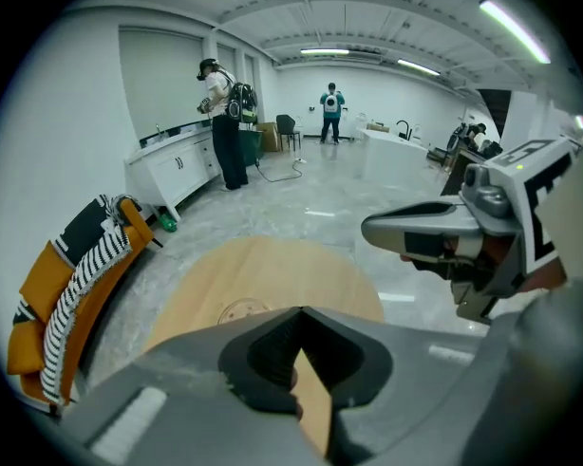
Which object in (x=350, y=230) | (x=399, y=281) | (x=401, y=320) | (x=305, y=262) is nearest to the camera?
(x=305, y=262)

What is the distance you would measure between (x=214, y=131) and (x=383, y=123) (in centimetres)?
477.7

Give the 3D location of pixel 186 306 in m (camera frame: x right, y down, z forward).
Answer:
(-0.242, 0.167, 0.268)

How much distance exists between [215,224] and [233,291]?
1.09 m

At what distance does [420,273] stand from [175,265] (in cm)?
173.5

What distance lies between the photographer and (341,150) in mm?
2941

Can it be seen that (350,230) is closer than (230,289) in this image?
No

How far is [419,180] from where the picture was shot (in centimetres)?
142.3

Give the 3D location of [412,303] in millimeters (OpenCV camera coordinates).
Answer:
(685, 401, 613)

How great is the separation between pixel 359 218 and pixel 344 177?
0.87 m

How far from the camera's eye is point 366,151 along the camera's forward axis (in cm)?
148.6

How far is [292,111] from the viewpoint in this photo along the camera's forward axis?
3.81 m

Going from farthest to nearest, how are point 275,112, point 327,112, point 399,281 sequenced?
point 275,112, point 327,112, point 399,281

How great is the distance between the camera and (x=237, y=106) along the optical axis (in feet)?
3.60

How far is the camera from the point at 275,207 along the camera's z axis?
1326 mm

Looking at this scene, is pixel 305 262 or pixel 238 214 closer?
pixel 305 262

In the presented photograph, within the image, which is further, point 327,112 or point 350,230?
point 327,112

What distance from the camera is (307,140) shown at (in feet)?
12.80

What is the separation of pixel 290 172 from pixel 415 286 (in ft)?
6.38

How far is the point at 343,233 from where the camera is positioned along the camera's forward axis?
1.04 meters

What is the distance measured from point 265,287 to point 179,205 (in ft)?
6.20

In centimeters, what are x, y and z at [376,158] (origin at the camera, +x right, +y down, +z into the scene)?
(102.1, -90.6, 146.8)

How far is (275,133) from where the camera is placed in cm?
276.2
